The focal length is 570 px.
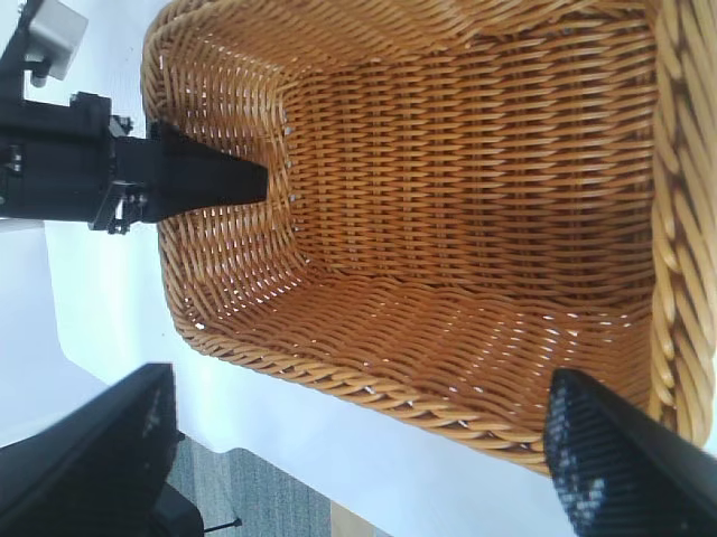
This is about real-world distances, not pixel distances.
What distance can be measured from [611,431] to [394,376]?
146 millimetres

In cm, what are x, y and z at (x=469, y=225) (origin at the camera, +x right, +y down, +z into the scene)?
(5.4, -1.7, 28.6)

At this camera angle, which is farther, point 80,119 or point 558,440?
point 80,119

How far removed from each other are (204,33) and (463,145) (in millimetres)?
148

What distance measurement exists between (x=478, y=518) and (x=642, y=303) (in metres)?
0.158

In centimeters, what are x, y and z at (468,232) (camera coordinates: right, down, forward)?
(5.4, -1.4, 28.9)

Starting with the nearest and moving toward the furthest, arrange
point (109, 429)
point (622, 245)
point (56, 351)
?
1. point (109, 429)
2. point (622, 245)
3. point (56, 351)

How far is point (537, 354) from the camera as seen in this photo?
0.769 feet

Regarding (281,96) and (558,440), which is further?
(281,96)

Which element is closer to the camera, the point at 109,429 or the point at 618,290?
the point at 109,429

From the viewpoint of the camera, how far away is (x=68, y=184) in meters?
0.262

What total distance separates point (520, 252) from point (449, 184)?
5.1 cm

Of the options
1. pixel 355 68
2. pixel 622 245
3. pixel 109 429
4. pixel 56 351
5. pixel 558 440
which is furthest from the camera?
pixel 56 351

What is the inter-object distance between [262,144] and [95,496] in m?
0.298

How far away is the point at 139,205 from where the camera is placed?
0.287 metres

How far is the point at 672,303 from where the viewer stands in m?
0.146

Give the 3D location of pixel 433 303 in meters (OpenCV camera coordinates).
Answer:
(0.037, 0.023, 0.294)

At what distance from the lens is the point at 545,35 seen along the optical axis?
0.245 meters

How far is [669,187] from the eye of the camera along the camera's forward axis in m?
0.143

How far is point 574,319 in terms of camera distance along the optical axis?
252 millimetres

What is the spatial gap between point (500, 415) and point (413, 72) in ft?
0.590

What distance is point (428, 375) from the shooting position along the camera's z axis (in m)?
0.233

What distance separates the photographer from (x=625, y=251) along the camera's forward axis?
0.238m
